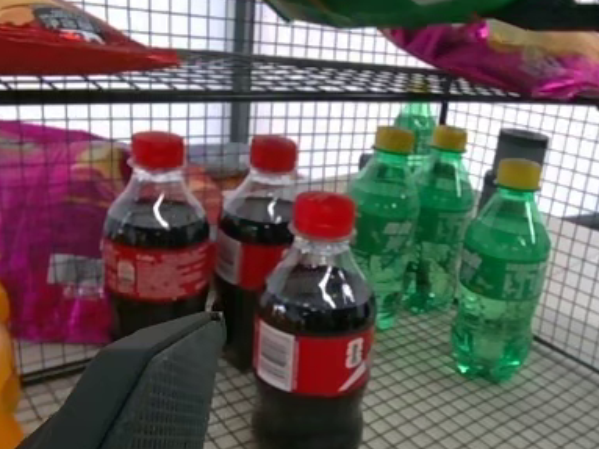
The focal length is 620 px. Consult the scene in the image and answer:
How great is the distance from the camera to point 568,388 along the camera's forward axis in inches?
16.64

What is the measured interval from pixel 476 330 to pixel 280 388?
0.177 meters

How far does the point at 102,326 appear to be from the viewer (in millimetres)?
428

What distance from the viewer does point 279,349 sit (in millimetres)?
291

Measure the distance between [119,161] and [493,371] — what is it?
0.332 meters

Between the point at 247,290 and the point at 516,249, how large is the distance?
0.575ft

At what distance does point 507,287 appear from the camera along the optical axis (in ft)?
1.291

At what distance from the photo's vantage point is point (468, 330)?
0.419 metres

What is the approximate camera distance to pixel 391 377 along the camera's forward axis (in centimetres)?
42.5

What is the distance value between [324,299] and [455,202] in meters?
0.243

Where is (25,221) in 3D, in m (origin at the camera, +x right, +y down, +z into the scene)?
(-0.190, -0.001, 0.456)

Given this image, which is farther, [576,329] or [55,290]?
[576,329]

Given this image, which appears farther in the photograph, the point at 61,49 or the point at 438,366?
the point at 438,366

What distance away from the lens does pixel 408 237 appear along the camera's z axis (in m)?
0.451

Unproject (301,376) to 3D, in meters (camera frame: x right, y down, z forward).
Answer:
(0.001, 0.072, 0.288)

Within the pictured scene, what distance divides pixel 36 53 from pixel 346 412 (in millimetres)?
210

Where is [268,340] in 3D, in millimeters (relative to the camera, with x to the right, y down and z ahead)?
(-15, 55, 294)

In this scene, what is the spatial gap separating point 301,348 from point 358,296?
0.120ft

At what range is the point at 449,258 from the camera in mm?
499

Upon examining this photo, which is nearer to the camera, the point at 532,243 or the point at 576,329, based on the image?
the point at 532,243

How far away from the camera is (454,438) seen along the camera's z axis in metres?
0.364

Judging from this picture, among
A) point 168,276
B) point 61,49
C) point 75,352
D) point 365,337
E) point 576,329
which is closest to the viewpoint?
point 61,49

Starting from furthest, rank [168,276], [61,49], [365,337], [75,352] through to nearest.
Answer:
[75,352] > [168,276] > [365,337] > [61,49]
